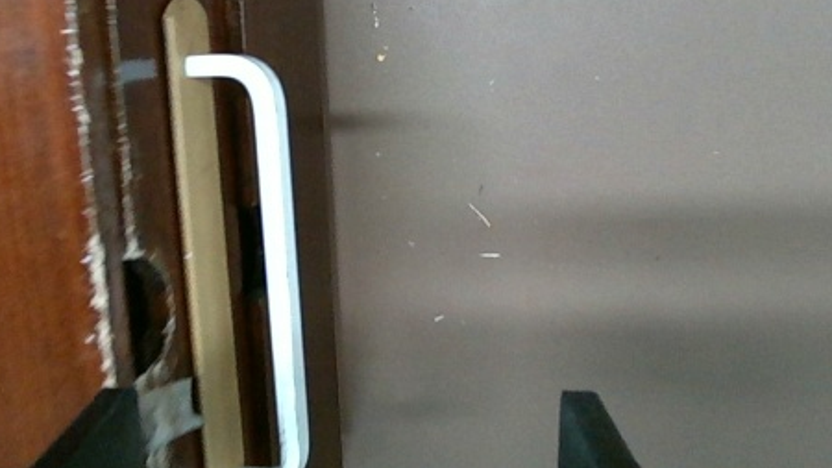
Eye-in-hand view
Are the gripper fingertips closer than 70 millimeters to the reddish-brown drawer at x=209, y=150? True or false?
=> false
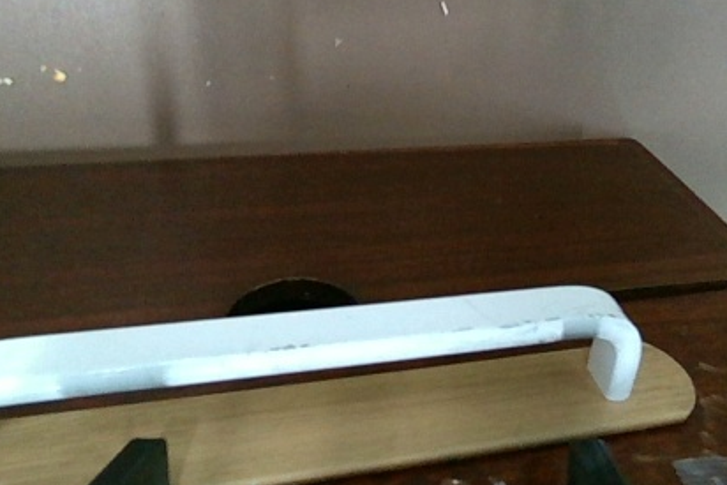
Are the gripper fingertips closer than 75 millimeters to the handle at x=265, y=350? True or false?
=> true
